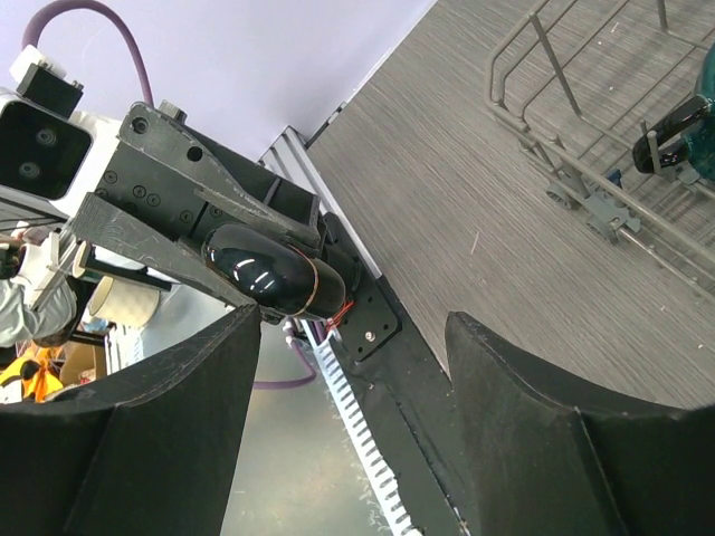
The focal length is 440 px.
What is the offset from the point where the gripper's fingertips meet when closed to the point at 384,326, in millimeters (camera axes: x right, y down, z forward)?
(30, 45, 318)

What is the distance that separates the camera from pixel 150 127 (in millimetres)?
204

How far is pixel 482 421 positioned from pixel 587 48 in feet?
1.476

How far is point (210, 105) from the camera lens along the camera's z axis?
631 mm

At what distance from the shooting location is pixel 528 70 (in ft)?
1.499

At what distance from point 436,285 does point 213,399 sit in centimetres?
36.7

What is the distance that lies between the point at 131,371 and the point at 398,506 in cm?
38.5

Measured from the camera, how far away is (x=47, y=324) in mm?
1346

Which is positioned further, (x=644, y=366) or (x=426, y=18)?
(x=426, y=18)

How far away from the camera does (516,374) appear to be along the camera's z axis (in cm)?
8.7

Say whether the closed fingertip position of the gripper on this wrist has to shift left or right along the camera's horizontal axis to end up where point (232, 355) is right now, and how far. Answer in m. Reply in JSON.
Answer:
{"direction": "left", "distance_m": 0.031}

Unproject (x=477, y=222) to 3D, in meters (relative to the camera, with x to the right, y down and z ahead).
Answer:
(0.120, -0.045, 0.444)

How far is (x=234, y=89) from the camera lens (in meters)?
0.628

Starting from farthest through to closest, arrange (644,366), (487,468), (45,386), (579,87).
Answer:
1. (45,386)
2. (579,87)
3. (644,366)
4. (487,468)

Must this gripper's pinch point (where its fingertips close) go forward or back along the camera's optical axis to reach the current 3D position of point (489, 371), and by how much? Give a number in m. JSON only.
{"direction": "back", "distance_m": 0.051}

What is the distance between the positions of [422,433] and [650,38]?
1.361 ft

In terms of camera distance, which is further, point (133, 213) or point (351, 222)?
point (351, 222)

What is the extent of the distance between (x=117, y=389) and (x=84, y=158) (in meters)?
0.194

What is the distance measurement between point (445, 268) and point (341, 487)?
0.251 m

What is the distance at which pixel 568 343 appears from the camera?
0.359 metres

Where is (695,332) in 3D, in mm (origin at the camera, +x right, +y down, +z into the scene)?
(240, 46, 309)

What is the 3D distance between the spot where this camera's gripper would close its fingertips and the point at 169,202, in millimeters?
131

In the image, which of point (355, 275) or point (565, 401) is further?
point (355, 275)

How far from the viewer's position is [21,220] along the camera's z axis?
60.6cm

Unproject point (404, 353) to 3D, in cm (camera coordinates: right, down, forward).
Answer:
(4.7, 8.8, 45.1)

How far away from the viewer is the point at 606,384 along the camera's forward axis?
334mm

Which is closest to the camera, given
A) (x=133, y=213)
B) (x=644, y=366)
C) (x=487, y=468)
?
(x=487, y=468)
